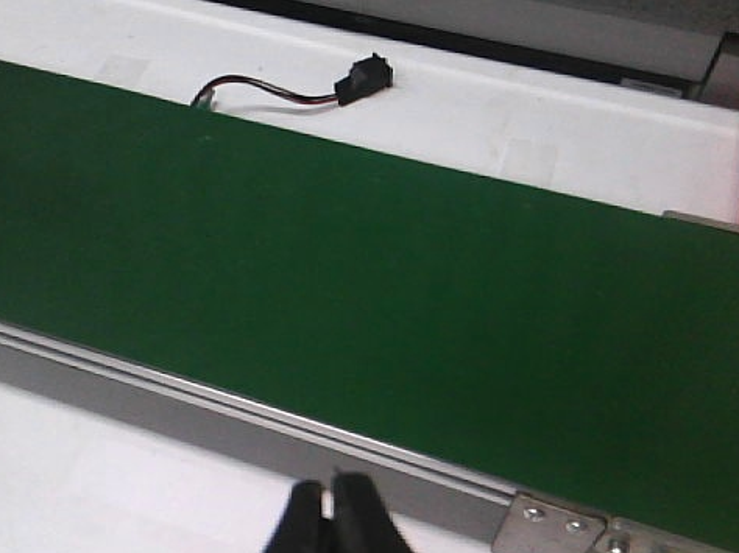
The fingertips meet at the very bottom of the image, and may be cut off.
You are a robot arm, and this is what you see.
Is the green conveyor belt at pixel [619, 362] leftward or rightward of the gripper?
Going by the photo, right.
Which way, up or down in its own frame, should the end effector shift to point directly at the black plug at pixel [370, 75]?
In the gripper's own frame, the vertical direction toward the black plug at pixel [370, 75] is up.
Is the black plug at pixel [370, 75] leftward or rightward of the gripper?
Going by the photo, right.
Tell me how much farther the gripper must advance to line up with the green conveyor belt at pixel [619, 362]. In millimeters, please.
It's 191 millimeters.
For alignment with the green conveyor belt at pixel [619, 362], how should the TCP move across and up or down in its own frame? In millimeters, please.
Aligning the claw with the green conveyor belt at pixel [619, 362] in the gripper's frame takes 115 millimeters right and 51 millimeters down.
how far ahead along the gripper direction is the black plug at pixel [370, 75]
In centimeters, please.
The black plug at pixel [370, 75] is 42 centimeters ahead.
